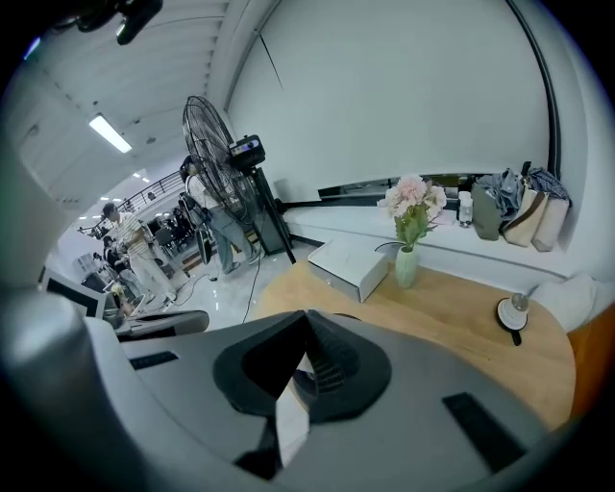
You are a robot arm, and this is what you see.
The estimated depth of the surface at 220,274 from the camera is 1926 millimetres.
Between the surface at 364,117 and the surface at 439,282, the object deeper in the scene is the surface at 364,117.
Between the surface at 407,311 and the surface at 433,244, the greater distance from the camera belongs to the surface at 433,244.
